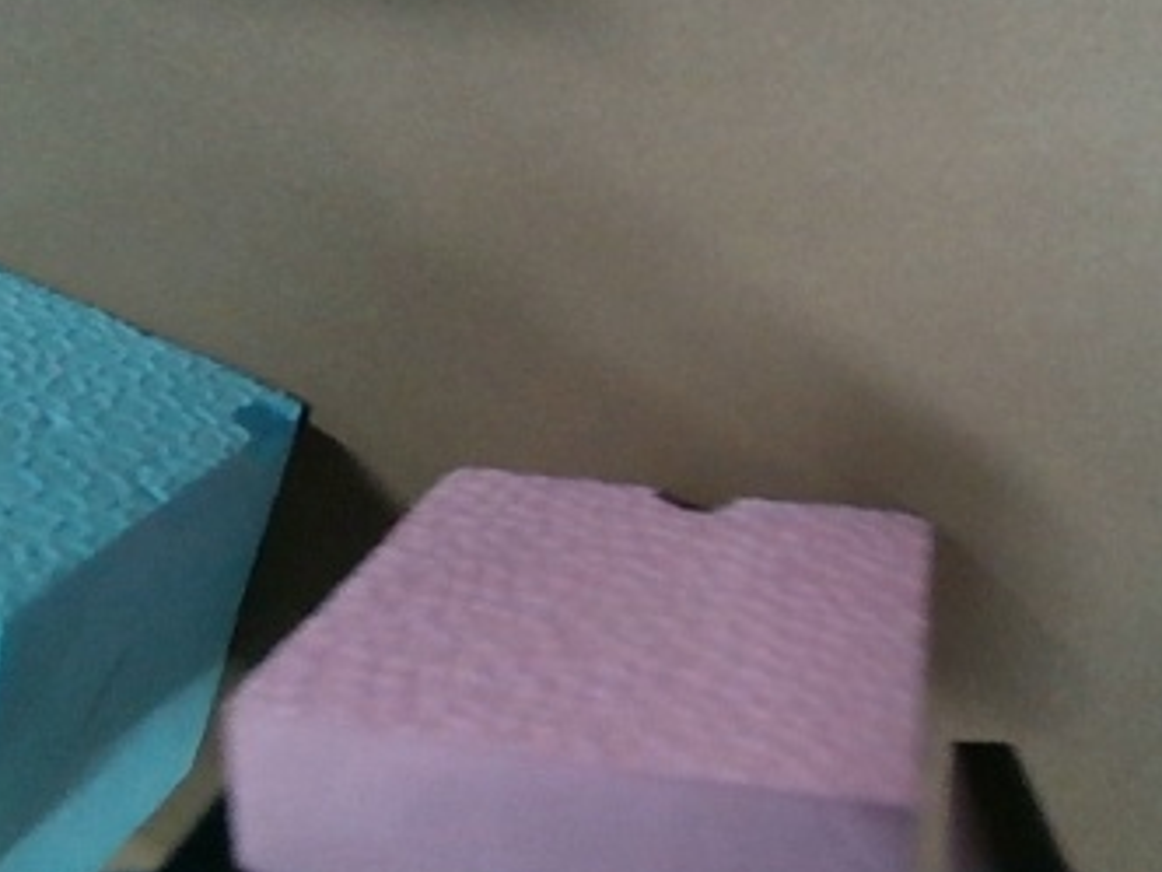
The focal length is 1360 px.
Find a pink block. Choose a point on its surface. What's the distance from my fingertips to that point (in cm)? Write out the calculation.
Where the fingertips would meet: at (639, 836), depth ~ 16.4 cm
Pink block: at (579, 765), depth ~ 11.1 cm
Ahead = object depth - fingertip depth = 11.1 - 16.4 = -5.3 cm
Right of the fingertips ~ -0.2 cm
Down from the fingertips ~ -2.6 cm
Total distance = sqrt(ahead**2 + right**2 + down**2) = sqrt((-5.3)**2 + (-0.2)**2 + (-2.6)**2) = 5.9 cm
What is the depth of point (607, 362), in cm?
16.5
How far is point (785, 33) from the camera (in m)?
0.151
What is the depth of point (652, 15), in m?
0.153
